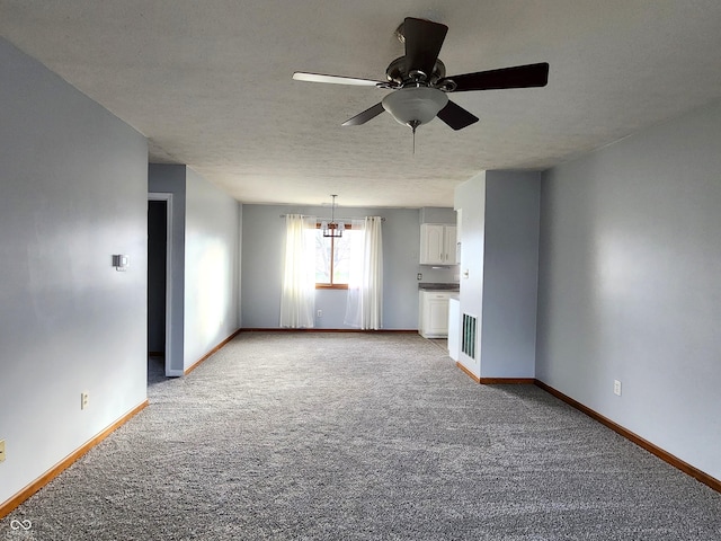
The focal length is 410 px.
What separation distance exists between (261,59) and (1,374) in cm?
200

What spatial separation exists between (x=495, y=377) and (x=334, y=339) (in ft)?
9.68

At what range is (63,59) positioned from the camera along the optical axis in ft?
7.07

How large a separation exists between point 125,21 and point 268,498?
2.40 m

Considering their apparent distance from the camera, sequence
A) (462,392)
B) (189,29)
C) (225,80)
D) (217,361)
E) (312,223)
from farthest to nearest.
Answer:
(312,223) > (217,361) > (462,392) > (225,80) > (189,29)

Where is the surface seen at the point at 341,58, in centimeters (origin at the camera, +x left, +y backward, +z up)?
(9, -208, 107)

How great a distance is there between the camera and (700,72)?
6.98 ft

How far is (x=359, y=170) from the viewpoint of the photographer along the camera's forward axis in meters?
4.50

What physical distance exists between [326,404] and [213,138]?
2.49 metres

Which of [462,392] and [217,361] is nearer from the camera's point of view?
[462,392]

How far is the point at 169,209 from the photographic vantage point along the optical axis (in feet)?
14.6

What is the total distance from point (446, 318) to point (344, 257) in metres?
2.13

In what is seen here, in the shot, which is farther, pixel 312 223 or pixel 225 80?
pixel 312 223

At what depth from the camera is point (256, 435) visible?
9.93 feet

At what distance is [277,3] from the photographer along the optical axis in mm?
1653

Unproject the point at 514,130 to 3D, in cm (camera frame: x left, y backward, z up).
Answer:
(-115, -309, 105)

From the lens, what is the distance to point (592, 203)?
3623 mm

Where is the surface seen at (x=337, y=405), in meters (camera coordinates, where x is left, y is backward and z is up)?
(0.21, -3.71, -1.21)

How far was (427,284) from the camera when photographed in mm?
7625

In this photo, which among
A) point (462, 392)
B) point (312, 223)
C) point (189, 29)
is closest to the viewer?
point (189, 29)

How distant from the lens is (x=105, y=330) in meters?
2.92

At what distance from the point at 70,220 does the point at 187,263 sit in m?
2.05

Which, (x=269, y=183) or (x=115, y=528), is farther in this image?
(x=269, y=183)
